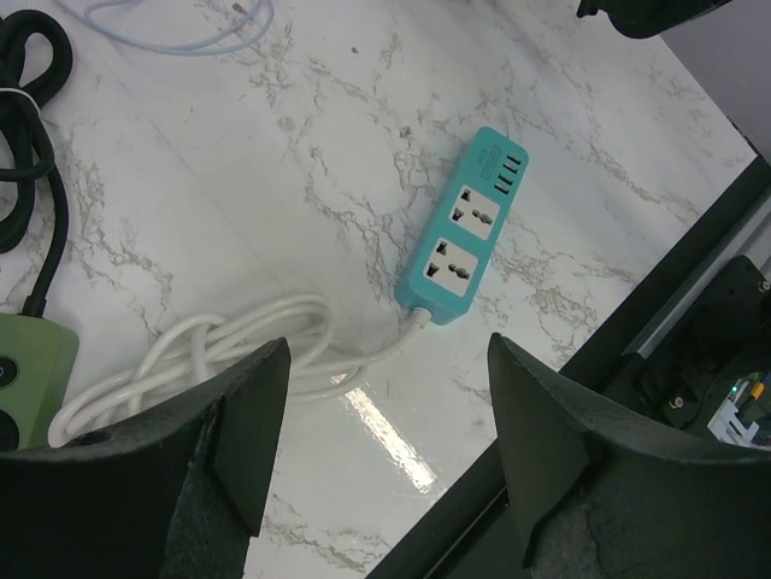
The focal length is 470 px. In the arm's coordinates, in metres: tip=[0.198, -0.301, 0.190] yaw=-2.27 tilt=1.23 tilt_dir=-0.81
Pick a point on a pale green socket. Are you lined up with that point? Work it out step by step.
Pale green socket: at (27, 369)
Where the gripper would land, going straight down: (316, 401)
Gap right in the picture ≈ -0.153 m
Gap up in the picture ≈ 0.011 m
Picture right, in the arm's axes = (cos(yaw), sin(yaw)) = (cos(-2.27), sin(-2.27)) = (-0.644, -0.765)
Picture up, in the arm's axes = (-sin(yaw), cos(yaw)) = (0.765, -0.644)
Move = gap right * picture right + gap up * picture up = -0.153 * (-0.644, -0.765) + 0.011 * (0.765, -0.644) = (0.107, 0.110) m
Goal = tip + move = (0.198, -0.301) + (0.107, 0.110) = (0.305, -0.191) m
Distance to move = sqrt(0.107^2 + 0.110^2) = 0.153 m
Lined up (within 0.02 m)? 0.153 >= 0.02, so no
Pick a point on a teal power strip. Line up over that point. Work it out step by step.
Teal power strip: at (464, 229)
Where the gripper would land, going straight down: (316, 401)
Gap right in the picture ≈ 0.100 m
Gap up in the picture ≈ 0.123 m
Picture right, in the arm's axes = (cos(yaw), sin(yaw)) = (cos(-2.27), sin(-2.27)) = (-0.644, -0.765)
Picture up, in the arm's axes = (-sin(yaw), cos(yaw)) = (0.765, -0.644)
Move = gap right * picture right + gap up * picture up = 0.100 * (-0.644, -0.765) + 0.123 * (0.765, -0.644) = (0.030, -0.156) m
Goal = tip + move = (0.198, -0.301) + (0.030, -0.156) = (0.228, -0.457) m
Distance to move = sqrt(0.030^2 + (-0.156)^2) = 0.159 m
Lined up to begin with (within 0.02 m)? 0.159 >= 0.02, so no
